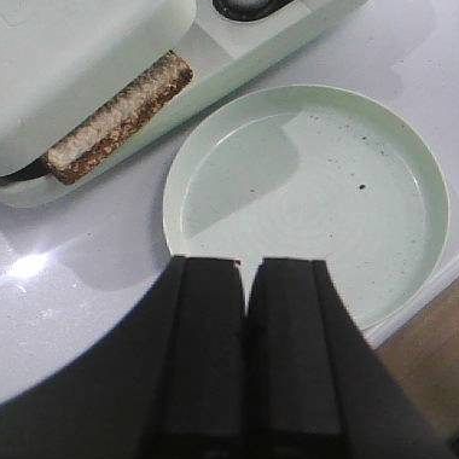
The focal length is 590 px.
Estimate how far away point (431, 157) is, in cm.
39.3
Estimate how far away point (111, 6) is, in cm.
33.5
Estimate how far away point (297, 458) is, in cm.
7.0
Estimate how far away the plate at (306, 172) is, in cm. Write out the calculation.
Physical span ≈ 18.2 cm
Edges: (181, 148), (444, 241)
Span in pixels = √((444 - 181)² + (241 - 148)²) = 279 px
Distance from the camera = focal length · physical span / span in pixels = 590 · 18.2 / 279 = 38.5 cm
